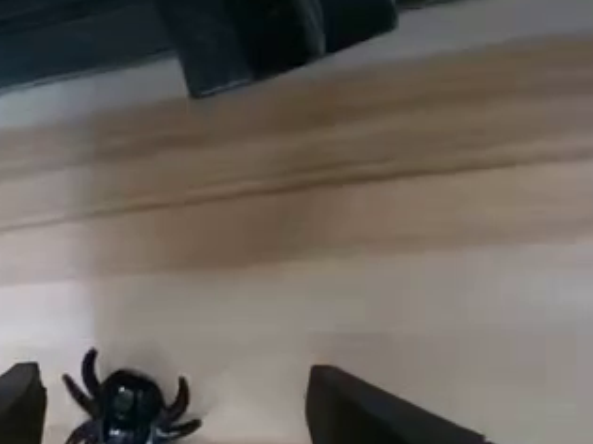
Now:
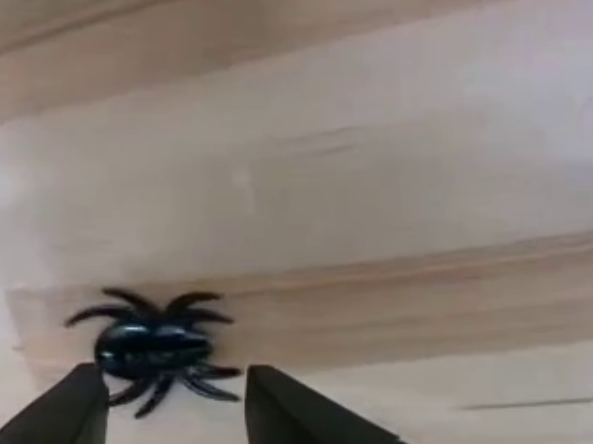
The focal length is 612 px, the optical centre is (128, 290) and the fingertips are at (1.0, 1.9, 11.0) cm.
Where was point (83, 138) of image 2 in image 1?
[133, 304]
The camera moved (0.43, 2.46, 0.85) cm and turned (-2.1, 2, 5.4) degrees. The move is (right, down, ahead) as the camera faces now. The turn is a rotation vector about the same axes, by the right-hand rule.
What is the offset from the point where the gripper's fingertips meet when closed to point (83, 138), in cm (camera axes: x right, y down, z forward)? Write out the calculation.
In image 1: (133, 304)
Lens distortion: small
Corrected for the turn = (133, 304) rotated by (2.1, -2, -5.4) degrees = (112, 282)
Disparity in y = 282 - 138 = 144 px
Pixels from centre = 282 - 290 = -8 px
Depth = (focal length * move down - pixels from centre * move ahead) / disparity = (612 * 2.46 - (-8) * 0.85) / 144 = (1505.52 - (-6.8)) / 144 = 1512.32 / 144 = 10.5 cm
Right of the camera = (x - centre x) * depth / focal length = (83 - 128) * 10.5 / 612 = -0.8 cm
Down from the camera = (y - centre y) * depth / focal length = (138 - 290) * 10.5 / 612 = -2.6 cm
Offset = (right, down, depth) - fingertips = (-0.8, -2.6, 10.5) - (1.0, 1.9, 11.0) = (-1.8, -4.5, -0.5) cm
Is that point where the fingertips would close? no
